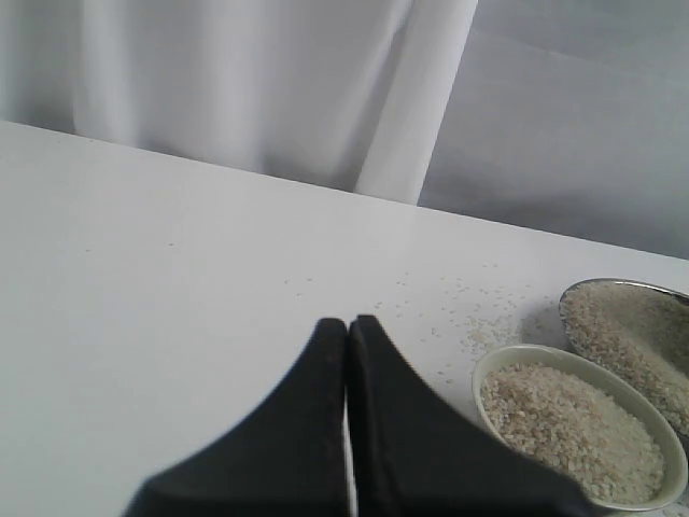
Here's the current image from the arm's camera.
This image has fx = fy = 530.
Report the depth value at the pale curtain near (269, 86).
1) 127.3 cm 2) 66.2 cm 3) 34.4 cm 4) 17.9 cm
2) 66.2 cm

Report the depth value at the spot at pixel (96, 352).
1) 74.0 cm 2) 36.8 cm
2) 36.8 cm

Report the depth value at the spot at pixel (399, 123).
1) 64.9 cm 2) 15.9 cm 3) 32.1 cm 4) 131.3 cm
1) 64.9 cm

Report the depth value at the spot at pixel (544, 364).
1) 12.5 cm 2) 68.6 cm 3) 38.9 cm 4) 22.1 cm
3) 38.9 cm

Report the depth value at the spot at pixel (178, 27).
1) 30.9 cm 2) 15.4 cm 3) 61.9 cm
3) 61.9 cm

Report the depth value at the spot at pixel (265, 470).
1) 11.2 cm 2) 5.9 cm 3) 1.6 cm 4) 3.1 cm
2) 5.9 cm

